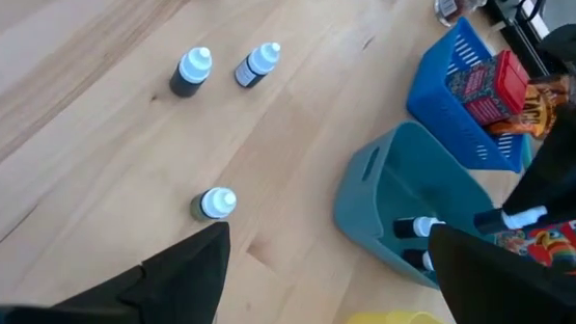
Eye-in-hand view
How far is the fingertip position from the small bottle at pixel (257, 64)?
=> ~165 mm
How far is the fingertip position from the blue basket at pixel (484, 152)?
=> ~324 mm
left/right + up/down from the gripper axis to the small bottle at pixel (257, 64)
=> left: 41 mm; up: 49 mm
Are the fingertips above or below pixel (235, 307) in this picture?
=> above
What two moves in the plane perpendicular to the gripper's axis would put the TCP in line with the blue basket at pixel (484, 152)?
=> right: 189 mm; down: 44 mm
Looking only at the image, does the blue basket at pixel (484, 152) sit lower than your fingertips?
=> no
